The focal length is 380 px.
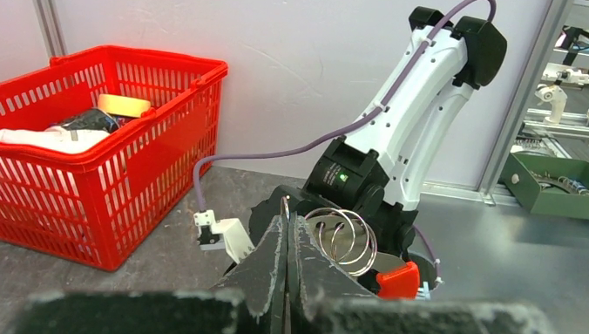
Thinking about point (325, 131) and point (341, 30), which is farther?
point (325, 131)

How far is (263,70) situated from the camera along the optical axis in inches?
32.38

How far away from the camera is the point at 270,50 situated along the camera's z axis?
0.799m

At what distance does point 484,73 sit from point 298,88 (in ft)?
1.377

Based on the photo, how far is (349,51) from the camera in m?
0.772

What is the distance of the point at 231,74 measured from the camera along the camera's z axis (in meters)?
0.840

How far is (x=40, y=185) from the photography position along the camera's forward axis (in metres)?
0.506

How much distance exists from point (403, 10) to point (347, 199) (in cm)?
47.6

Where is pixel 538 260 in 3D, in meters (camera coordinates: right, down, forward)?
(0.457, 0.175, 0.695)

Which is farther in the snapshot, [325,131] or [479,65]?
[325,131]

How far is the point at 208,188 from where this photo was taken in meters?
0.823

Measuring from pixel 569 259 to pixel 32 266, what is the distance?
3.123ft

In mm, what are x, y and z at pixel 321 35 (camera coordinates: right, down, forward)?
(53, -266, 767)

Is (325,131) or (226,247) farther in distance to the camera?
(325,131)

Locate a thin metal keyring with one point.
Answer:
(285,202)

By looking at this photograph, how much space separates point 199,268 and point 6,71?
58.1 cm

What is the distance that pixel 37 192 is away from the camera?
52.0 centimetres

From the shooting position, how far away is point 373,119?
44.2 cm
